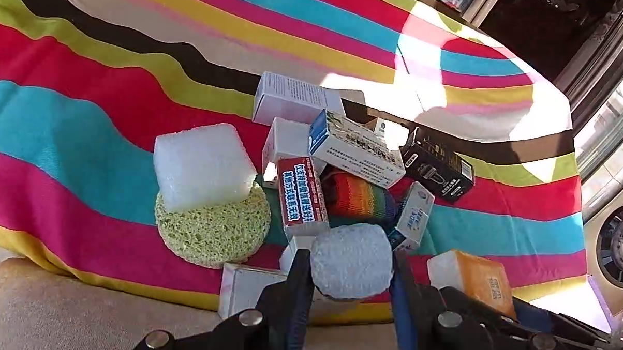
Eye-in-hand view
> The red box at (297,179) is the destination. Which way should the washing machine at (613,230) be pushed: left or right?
Left
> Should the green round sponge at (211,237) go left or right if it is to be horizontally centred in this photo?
Right
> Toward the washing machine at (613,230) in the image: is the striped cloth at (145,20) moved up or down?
Down
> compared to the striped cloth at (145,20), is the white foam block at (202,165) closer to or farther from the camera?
Closer
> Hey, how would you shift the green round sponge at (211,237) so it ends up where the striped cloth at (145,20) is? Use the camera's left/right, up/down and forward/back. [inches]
5.8 inches to the left, then 8.2 inches up, then 3.7 inches forward
